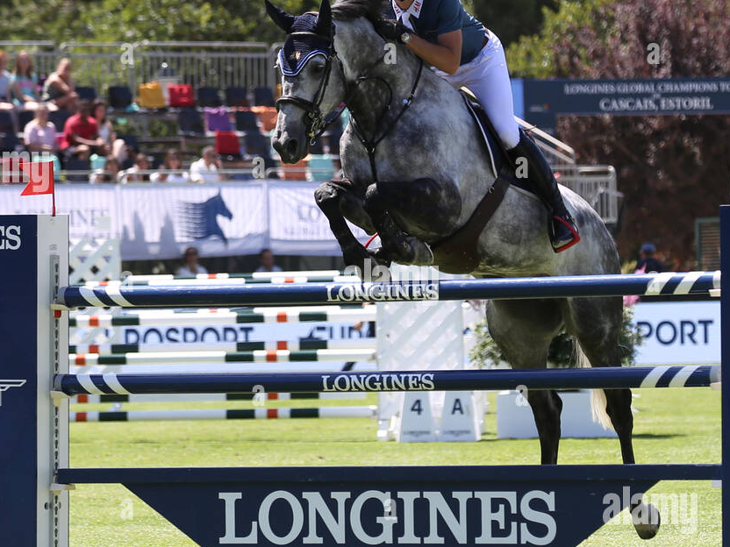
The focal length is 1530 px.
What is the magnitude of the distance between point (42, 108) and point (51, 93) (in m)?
1.54

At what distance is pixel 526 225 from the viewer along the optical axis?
5874 millimetres

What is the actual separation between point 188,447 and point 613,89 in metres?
10.8

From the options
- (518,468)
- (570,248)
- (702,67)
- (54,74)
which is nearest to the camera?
(518,468)

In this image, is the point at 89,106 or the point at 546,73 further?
the point at 546,73

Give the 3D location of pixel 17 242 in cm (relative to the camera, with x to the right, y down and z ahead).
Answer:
(-106, -9, 472)

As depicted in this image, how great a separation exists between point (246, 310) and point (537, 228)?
829 centimetres

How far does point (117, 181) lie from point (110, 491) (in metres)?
9.08

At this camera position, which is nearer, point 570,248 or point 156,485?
point 156,485

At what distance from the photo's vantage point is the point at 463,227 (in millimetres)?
5702

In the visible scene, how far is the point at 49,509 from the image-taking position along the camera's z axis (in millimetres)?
4734

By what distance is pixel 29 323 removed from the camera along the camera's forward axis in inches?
185

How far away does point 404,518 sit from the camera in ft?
14.8

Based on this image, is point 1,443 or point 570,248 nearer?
point 1,443

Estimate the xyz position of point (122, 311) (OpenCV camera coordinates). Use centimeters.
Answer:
(-214, 34, 1357)

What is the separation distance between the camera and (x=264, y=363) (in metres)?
12.9

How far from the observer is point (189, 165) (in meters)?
20.1

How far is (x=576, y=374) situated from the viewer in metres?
4.46

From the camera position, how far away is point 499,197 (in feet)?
18.9

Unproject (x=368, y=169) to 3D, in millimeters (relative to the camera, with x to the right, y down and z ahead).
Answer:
(15, -381, 5641)

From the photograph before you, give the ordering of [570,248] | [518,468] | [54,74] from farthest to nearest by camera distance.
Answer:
1. [54,74]
2. [570,248]
3. [518,468]

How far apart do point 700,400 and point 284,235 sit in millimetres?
5733

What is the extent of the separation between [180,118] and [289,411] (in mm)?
8887
